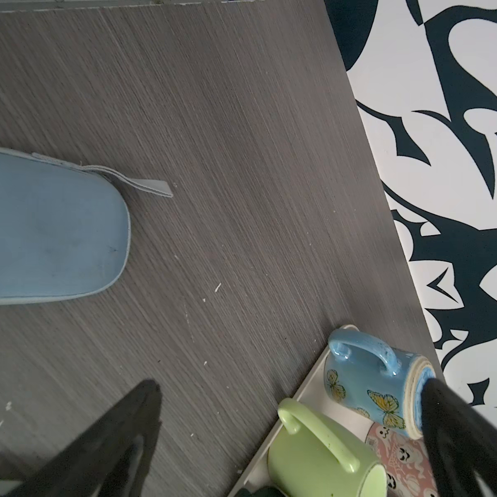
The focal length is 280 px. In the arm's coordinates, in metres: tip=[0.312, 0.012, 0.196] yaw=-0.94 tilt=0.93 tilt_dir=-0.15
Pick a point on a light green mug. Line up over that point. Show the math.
Light green mug: at (322, 463)
Spot straight below the gripper: (127, 329)
Error right in the picture ≈ 0.158 m
Error up in the picture ≈ -0.126 m
Picture right, in the arm's axes = (cos(yaw), sin(yaw)) = (cos(-0.94), sin(-0.94)) = (0.590, -0.808)
Picture up, in the arm's axes = (-sin(yaw), cos(yaw)) = (0.808, 0.590)
Move = error right × picture right + error up × picture up = 0.158 × (0.590, -0.808) + (-0.126) × (0.808, 0.590) = (-0.009, -0.202) m
Goal = tip + move = (0.312, 0.012) + (-0.009, -0.202) = (0.303, -0.190) m
Length of the move = √((-0.009)² + (-0.202)²) = 0.202 m
Already lined up (within 0.02 m)? 0.202 ≥ 0.02, so no
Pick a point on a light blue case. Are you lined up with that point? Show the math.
Light blue case: at (5, 226)
Spot straight below the gripper: (127, 329)
Error right in the picture ≈ -0.075 m
Error up in the picture ≈ 0.065 m
Picture right, in the arm's axes = (cos(yaw), sin(yaw)) = (cos(-0.94), sin(-0.94)) = (0.590, -0.808)
Picture up, in the arm's axes = (-sin(yaw), cos(yaw)) = (0.808, 0.590)
Move = error right × picture right + error up × picture up = -0.075 × (0.590, -0.808) + 0.065 × (0.808, 0.590) = (0.008, 0.099) m
Goal = tip + move = (0.312, 0.012) + (0.008, 0.099) = (0.320, 0.111) m
Length of the move = √(0.008² + 0.099²) = 0.099 m
Lined up (within 0.02 m)? 0.099 ≥ 0.02, so no
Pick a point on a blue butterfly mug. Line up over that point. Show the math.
Blue butterfly mug: at (375, 377)
Spot straight below the gripper: (127, 329)
Error right in the picture ≈ 0.244 m
Error up in the picture ≈ -0.068 m
Picture right, in the arm's axes = (cos(yaw), sin(yaw)) = (cos(-0.94), sin(-0.94)) = (0.590, -0.808)
Picture up, in the arm's axes = (-sin(yaw), cos(yaw)) = (0.808, 0.590)
Move = error right × picture right + error up × picture up = 0.244 × (0.590, -0.808) + (-0.068) × (0.808, 0.590) = (0.089, -0.237) m
Goal = tip + move = (0.312, 0.012) + (0.089, -0.237) = (0.401, -0.225) m
Length of the move = √(0.089² + (-0.237)²) = 0.253 m
Already lined up (within 0.02 m)? 0.253 ≥ 0.02, so no
